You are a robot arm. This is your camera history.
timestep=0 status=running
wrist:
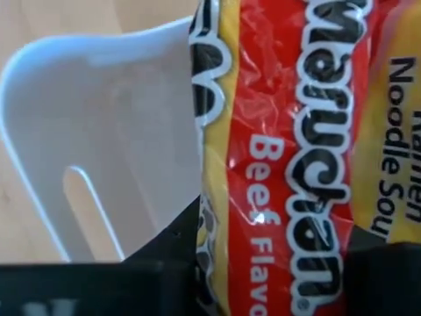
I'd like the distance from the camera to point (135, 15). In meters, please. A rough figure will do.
0.15

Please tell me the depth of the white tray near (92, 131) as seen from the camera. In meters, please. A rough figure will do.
0.16

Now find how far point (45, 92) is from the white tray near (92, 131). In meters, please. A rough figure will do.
0.03

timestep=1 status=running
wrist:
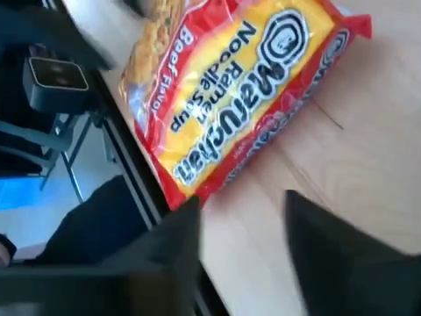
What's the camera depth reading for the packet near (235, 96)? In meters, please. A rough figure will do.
0.13

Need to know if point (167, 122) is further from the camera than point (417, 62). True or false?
true

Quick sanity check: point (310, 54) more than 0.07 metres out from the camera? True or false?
true

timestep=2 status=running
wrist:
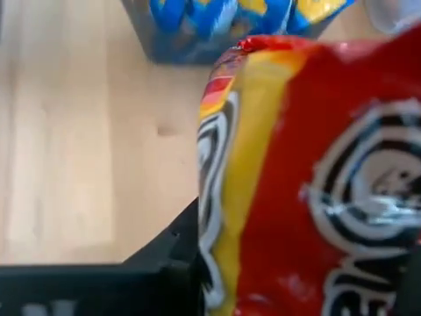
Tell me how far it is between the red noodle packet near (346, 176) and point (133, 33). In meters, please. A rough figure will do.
0.34

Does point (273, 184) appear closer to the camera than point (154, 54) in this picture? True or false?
true

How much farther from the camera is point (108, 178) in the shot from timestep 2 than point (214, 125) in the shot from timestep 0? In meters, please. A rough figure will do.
0.22

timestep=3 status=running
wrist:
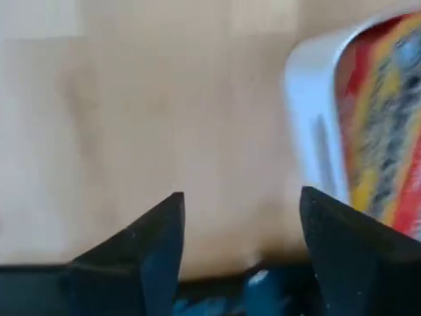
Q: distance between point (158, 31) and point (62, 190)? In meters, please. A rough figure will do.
0.14

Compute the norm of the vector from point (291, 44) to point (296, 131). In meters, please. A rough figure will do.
0.06

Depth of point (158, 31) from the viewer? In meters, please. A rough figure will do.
0.18

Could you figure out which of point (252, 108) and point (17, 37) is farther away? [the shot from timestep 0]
point (17, 37)

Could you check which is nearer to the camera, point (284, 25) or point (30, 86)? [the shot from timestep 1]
point (284, 25)

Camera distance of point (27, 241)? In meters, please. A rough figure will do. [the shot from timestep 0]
0.18

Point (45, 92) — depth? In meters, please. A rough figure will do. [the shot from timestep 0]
0.16

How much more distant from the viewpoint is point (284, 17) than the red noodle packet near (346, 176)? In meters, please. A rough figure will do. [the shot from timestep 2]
0.20

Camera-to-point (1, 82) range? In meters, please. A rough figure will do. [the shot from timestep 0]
0.15

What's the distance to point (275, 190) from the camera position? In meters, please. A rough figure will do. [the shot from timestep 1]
0.15

